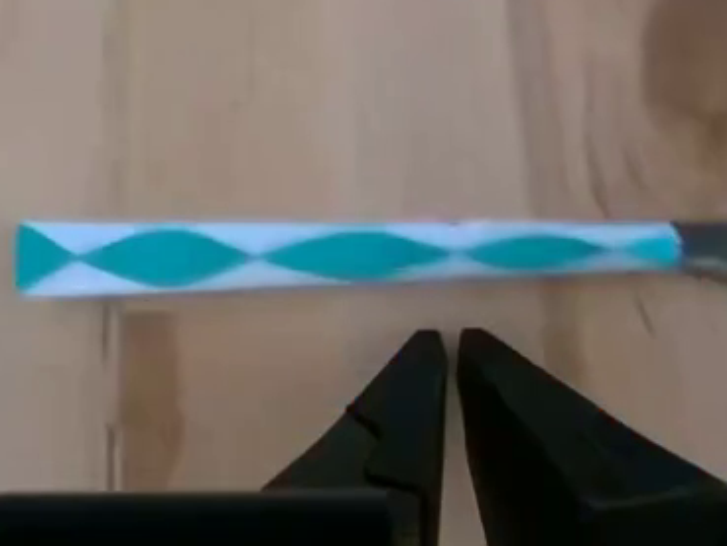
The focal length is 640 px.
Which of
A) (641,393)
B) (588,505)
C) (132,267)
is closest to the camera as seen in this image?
(588,505)

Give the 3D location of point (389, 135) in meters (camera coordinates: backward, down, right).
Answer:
(-0.120, -0.026, 0.005)

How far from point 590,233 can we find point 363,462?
0.06 metres

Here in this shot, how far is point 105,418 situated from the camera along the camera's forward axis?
0.430 ft

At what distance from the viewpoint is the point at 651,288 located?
0.347 feet

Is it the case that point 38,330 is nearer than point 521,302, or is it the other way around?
point 521,302

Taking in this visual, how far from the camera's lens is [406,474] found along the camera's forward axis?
0.200 feet

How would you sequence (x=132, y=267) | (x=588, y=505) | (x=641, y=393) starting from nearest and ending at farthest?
(x=588, y=505)
(x=641, y=393)
(x=132, y=267)

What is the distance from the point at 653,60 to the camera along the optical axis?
0.355 ft

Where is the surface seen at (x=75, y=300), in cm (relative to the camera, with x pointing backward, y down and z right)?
(-13.5, 0.6, -5.9)

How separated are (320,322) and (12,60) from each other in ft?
0.31

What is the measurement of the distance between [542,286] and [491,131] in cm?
3.0

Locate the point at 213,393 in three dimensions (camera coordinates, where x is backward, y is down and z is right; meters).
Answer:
(-0.125, 0.023, -0.029)

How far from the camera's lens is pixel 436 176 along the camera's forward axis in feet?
0.39

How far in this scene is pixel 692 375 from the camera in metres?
0.10

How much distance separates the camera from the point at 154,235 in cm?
12.5

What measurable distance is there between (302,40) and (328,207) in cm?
3.5

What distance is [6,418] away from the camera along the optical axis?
137mm

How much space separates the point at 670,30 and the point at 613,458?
8.1cm

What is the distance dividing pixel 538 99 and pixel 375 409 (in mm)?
68

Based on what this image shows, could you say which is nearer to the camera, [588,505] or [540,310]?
[588,505]

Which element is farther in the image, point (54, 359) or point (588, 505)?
point (54, 359)

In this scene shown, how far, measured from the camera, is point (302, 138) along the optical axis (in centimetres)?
12.5
